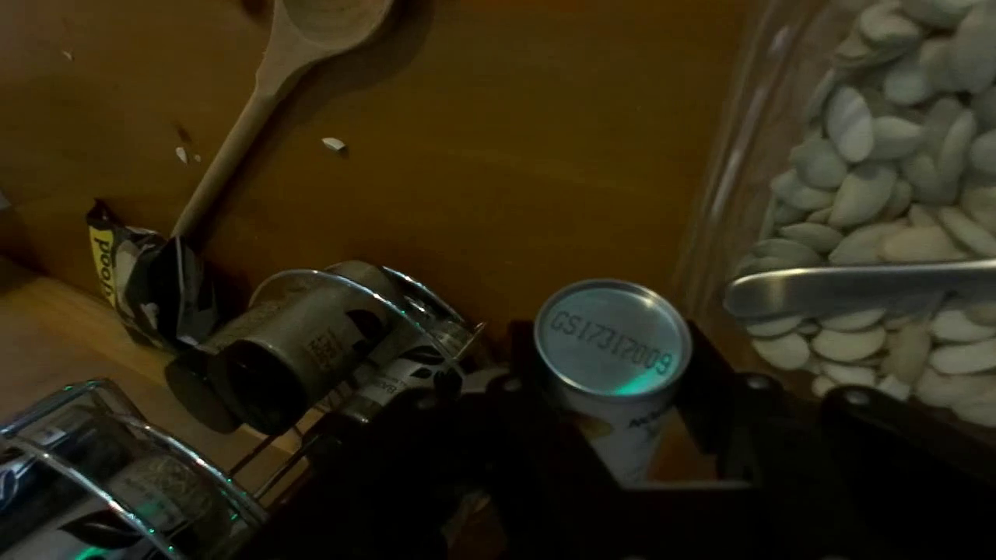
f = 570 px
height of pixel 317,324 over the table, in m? 0.069
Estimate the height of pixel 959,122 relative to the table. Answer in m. 0.033
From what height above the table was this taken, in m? 0.207
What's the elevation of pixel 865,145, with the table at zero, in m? 0.038
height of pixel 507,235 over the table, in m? 0.000
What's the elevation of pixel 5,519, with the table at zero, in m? 0.186
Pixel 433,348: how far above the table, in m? 0.042
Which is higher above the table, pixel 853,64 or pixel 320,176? pixel 853,64
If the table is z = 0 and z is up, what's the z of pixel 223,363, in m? 0.102
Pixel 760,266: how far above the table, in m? 0.040
